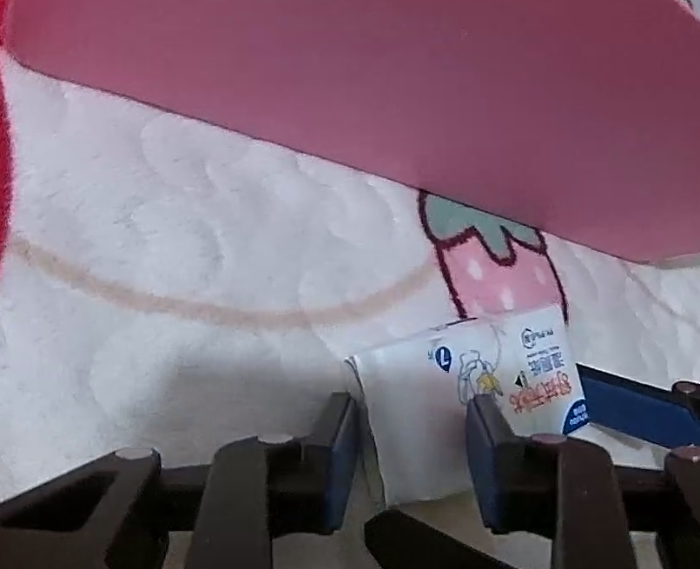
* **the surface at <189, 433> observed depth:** 144 mm
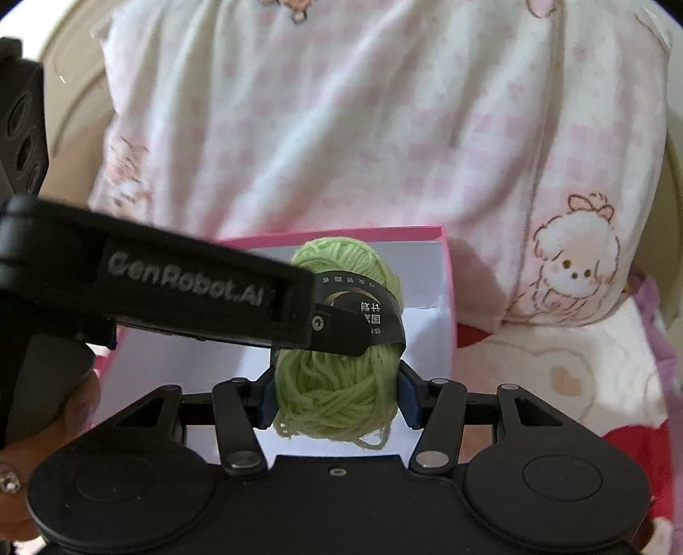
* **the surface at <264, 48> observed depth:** 210 mm
